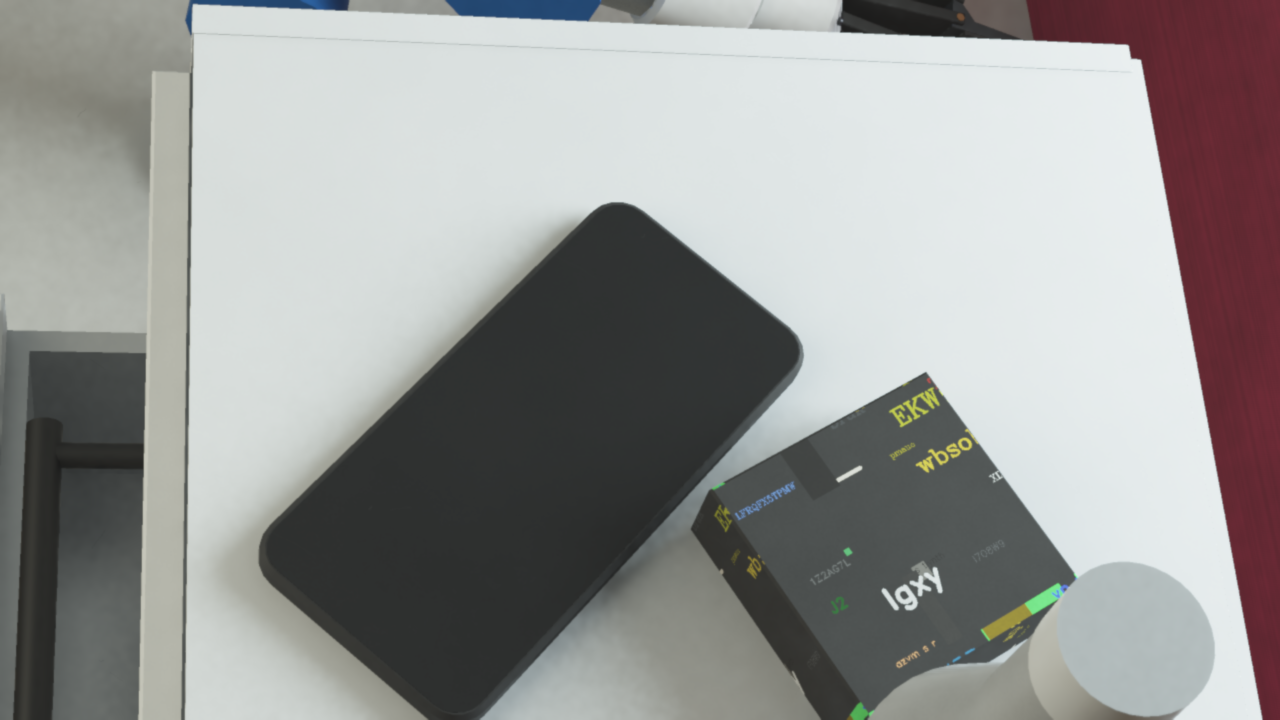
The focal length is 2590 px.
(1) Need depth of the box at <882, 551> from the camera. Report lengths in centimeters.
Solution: 69.8 cm
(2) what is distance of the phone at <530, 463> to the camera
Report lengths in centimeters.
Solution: 71.3 cm
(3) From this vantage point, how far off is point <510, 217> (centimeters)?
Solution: 75.8 cm
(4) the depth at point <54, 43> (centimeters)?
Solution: 159.5 cm
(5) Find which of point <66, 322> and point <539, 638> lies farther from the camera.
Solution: point <66, 322>
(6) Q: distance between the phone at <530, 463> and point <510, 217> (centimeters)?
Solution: 8.3 cm
